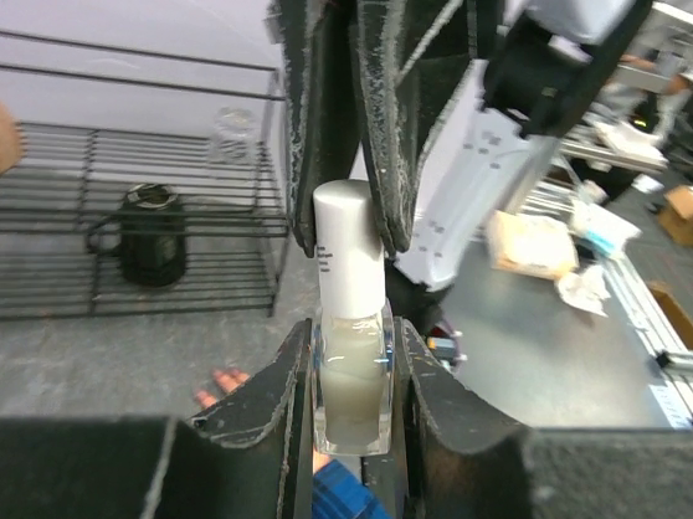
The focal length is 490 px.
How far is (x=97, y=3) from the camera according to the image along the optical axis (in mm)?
643

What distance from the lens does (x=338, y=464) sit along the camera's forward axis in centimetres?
48.1

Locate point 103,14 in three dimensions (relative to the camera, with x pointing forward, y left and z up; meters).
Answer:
(0.653, 0.320, 0.323)

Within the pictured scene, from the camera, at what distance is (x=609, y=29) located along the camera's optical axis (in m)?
0.373

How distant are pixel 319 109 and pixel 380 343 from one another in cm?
5.7

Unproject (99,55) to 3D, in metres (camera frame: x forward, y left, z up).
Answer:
(0.688, 0.342, 0.284)

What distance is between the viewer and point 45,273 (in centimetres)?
60.1

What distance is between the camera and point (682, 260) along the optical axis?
2.672m

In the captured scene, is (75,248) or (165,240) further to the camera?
(75,248)

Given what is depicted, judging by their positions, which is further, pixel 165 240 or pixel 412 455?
pixel 165 240

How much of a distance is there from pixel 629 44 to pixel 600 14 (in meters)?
0.043

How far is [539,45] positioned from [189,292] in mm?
488

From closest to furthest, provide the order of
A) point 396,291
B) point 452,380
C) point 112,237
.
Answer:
point 452,380 → point 396,291 → point 112,237

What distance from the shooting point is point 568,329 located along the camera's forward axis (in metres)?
0.773

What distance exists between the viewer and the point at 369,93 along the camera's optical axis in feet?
0.336

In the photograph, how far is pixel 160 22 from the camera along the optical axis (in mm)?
664

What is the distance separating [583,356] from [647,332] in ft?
0.585

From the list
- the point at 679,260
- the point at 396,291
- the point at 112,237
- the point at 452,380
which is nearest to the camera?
the point at 452,380

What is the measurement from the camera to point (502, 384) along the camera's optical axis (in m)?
0.658

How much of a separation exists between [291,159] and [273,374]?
48 mm

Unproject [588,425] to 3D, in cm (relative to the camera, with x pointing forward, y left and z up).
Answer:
(64.2, -32.8, -22.6)

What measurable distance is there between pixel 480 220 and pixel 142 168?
1.850 feet

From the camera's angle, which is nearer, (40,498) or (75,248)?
(40,498)
